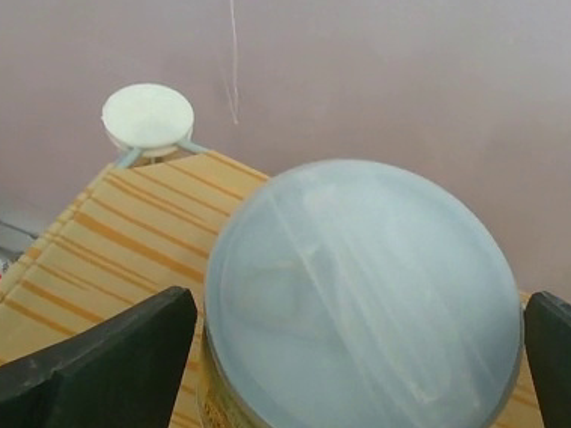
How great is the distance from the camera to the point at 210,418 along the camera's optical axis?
0.162 metres

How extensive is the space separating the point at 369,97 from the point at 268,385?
8.67 inches

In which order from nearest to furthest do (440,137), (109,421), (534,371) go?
(109,421) < (534,371) < (440,137)

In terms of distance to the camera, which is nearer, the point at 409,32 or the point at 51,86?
the point at 409,32

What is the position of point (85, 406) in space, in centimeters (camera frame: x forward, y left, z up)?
(10.3, 3.4, -3.3)

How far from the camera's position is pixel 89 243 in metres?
0.214

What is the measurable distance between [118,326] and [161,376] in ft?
0.067

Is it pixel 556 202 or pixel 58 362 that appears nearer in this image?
pixel 58 362

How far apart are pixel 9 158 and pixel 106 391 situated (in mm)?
426

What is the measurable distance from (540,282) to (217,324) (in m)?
0.318

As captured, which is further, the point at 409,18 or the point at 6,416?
the point at 409,18

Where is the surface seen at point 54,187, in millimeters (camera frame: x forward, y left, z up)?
(501, 184, 21)

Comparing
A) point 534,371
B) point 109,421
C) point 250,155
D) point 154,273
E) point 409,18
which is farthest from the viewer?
point 250,155

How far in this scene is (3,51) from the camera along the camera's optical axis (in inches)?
15.43

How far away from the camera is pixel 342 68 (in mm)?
303

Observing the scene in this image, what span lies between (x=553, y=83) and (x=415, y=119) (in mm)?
74

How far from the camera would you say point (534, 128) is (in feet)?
0.941

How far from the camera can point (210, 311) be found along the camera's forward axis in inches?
4.95

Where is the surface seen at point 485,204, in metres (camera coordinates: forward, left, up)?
(0.338, -0.120, 0.006)

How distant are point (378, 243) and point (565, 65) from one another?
0.598ft

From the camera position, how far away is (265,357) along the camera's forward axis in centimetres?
12.0

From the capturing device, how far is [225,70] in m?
0.333

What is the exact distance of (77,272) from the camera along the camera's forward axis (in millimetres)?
207
